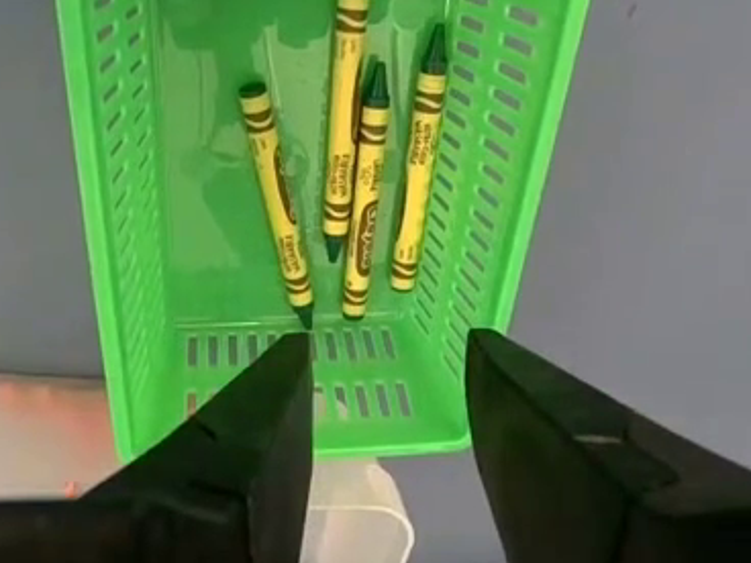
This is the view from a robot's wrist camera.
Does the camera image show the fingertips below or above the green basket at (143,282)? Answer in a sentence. The fingertips appear below the green basket at (143,282) in the camera image.
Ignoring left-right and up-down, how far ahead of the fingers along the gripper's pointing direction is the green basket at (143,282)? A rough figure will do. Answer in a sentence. Measured along the approach axis, the fingertips are short of the green basket by 86 mm.
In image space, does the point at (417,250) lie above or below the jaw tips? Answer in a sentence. The point at (417,250) appears above the jaw tips in the photo.
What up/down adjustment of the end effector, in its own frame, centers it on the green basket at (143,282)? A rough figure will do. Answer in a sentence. In the gripper's own frame, the vertical correction needed to align with the green basket at (143,282) is 20 mm down.
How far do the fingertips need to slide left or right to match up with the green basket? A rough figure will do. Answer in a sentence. To be in line with the green basket, the fingertips should slide 64 mm to the left.
